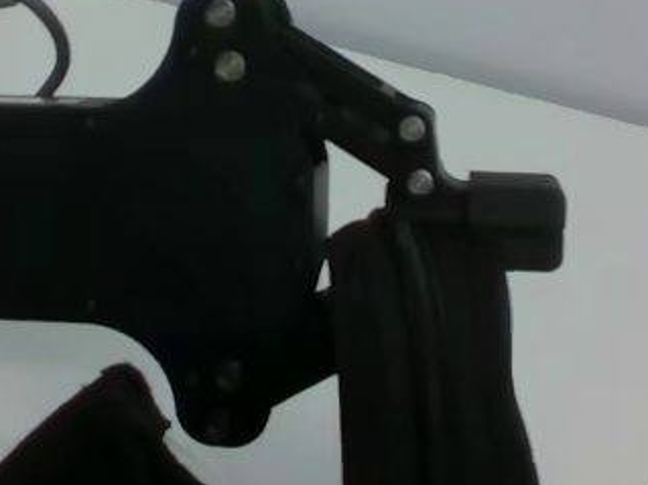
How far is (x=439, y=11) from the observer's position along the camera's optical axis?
0.65 m

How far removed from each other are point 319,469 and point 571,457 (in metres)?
0.10

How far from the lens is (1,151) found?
204mm

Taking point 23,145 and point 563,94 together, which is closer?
point 23,145

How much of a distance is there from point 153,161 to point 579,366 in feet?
1.07

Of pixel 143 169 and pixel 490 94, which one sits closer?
pixel 143 169

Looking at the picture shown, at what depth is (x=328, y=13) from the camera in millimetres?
652

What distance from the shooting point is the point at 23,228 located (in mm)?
206

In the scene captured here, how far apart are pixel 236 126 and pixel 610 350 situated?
0.34 metres

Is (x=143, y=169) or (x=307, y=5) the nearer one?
(x=143, y=169)

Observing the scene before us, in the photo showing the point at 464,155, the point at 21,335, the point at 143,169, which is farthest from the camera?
the point at 464,155

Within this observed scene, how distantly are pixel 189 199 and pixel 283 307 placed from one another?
24 mm

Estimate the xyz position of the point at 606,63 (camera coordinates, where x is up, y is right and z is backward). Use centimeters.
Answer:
(9.6, 15.1, -66.3)

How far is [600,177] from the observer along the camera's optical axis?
60.2cm

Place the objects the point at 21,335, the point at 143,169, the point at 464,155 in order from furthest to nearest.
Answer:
the point at 464,155 → the point at 21,335 → the point at 143,169

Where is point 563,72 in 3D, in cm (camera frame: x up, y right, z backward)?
(9.2, 12.9, -66.8)

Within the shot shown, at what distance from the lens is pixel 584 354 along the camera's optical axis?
50.3cm

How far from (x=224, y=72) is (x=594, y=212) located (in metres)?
0.40

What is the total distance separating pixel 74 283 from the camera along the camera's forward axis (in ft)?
0.68

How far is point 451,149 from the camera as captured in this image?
0.58m

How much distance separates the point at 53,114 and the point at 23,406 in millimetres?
220

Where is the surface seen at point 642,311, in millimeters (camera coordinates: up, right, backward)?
(-29, 135, -534)

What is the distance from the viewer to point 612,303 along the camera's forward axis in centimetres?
53.2
